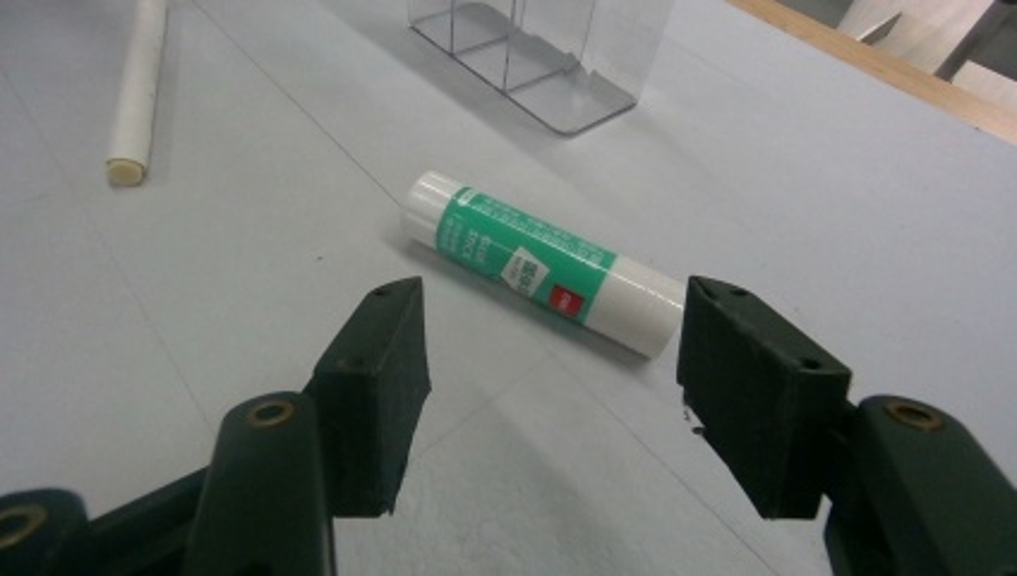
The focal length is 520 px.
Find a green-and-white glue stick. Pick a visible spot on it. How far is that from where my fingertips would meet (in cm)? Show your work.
Where the fingertips would meet: at (548, 317), depth ≈ 11.2 cm
Green-and-white glue stick: at (538, 260), depth ≈ 16.4 cm
Forward = object depth − fingertip depth = 16.4 − 11.2 = 5.2 cm
Right of the fingertips ≈ 0.1 cm
Down from the fingertips ≈ -1.5 cm
Distance = √(forward² + right² + down²) = √(5.2² + 0.1² + (-1.5)²) = 5.4 cm
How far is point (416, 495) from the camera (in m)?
0.14
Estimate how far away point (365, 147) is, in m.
0.22
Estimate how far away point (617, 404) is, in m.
0.16
